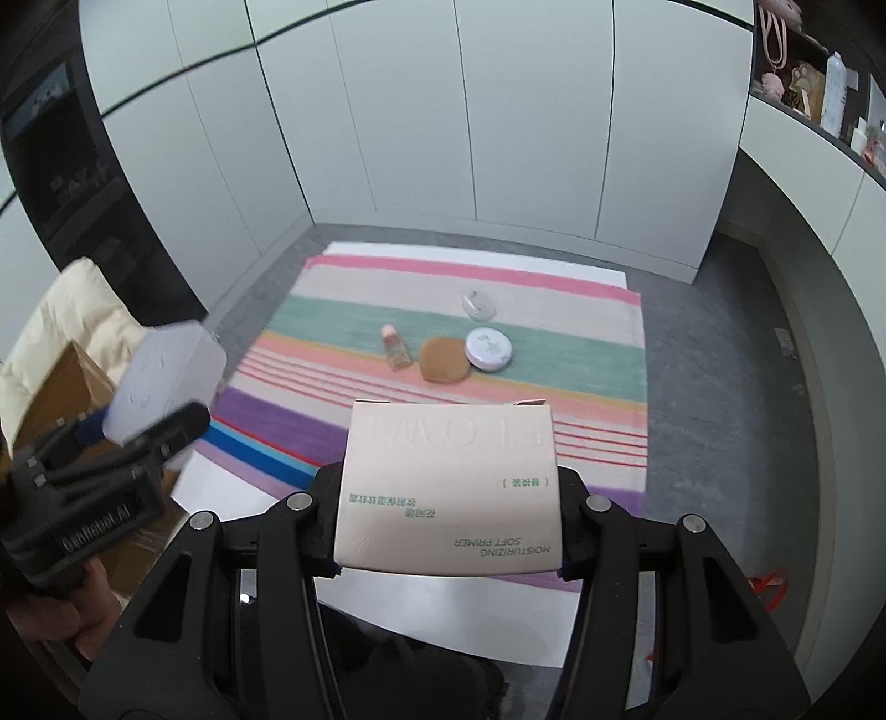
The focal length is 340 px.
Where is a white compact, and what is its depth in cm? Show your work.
Position in the image: (487, 348)
Opposite edges: (465, 349), (513, 349)
Apparent size = 513 - 465 = 48 px
True size ~ 5.9 cm
Depth = focal length * true size / apparent size = 340 * 5.9 / 48 = 41.8 cm
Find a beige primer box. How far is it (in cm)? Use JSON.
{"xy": [444, 488], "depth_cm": 7.8}
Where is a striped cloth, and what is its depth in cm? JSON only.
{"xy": [281, 418], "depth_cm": 39.9}
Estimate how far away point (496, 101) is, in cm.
88.3
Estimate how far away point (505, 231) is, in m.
1.299
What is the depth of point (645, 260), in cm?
111.3
